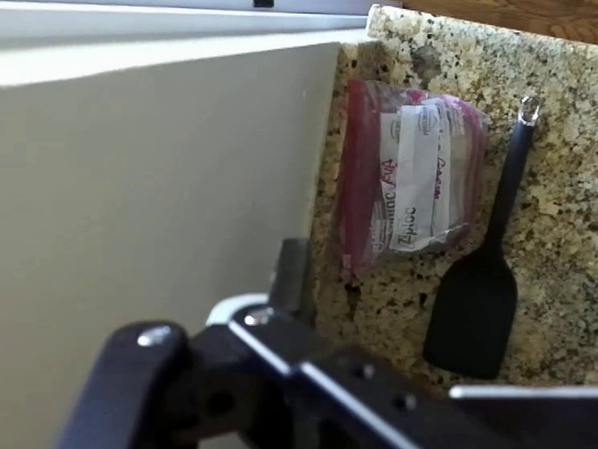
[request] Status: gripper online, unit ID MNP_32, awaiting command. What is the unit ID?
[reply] MNP_32
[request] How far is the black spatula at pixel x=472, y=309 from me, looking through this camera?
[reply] 72.2 cm
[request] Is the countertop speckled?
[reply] Yes, the countertop has a speckled pattern.
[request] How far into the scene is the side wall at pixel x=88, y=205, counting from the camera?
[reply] 28.9 cm
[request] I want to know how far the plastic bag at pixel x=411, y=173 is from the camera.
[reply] 62.7 cm
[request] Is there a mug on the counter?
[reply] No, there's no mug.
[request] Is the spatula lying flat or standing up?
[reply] Lying flat
